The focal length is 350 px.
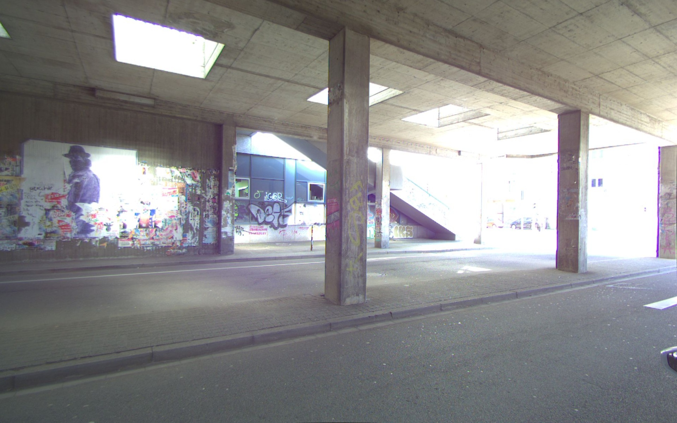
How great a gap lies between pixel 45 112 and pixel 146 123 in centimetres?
252

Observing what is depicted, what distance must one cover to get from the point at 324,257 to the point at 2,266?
8916 millimetres

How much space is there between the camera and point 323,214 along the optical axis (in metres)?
5.56

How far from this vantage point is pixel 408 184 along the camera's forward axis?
19.2m

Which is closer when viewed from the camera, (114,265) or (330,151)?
(330,151)

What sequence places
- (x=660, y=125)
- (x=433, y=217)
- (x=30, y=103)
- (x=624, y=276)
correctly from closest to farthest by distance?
(x=624, y=276), (x=30, y=103), (x=660, y=125), (x=433, y=217)

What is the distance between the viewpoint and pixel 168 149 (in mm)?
11474

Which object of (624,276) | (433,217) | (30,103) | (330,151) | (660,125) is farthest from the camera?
(433,217)

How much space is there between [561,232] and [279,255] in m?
8.61

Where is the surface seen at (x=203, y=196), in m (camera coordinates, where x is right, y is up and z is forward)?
(-4.76, 0.60, 12.03)

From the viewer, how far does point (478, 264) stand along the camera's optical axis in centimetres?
1047

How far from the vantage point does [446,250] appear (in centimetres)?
1506

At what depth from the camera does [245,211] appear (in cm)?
1635

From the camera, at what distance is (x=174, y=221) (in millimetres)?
11626

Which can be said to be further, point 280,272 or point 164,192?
point 164,192

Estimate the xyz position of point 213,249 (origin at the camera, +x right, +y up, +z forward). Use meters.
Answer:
(-4.49, -1.21, 12.25)

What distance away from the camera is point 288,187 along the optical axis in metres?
17.5

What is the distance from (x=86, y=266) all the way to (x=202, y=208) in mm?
3758

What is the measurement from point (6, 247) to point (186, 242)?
4.53m

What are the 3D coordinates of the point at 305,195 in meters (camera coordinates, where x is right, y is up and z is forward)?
(-1.84, 0.95, 17.97)

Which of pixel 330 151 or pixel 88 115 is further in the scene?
pixel 88 115

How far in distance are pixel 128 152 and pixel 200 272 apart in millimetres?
5084

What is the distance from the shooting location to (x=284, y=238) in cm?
1737
